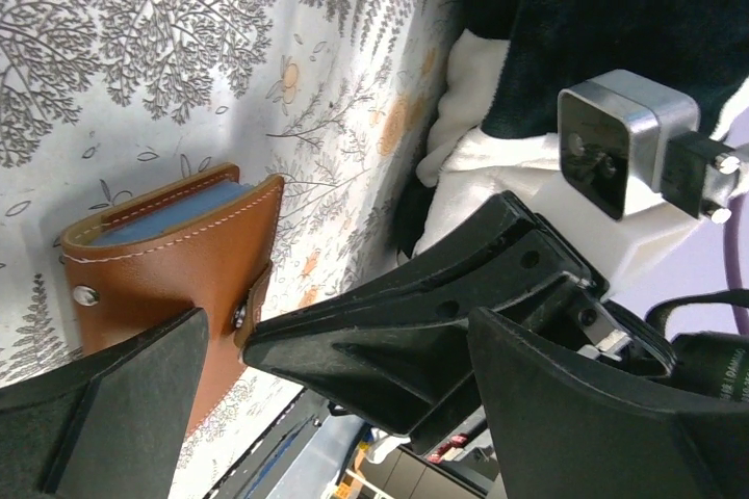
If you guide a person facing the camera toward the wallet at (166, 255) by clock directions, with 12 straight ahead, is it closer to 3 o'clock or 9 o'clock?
3 o'clock
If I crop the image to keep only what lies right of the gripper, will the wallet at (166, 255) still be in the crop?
no
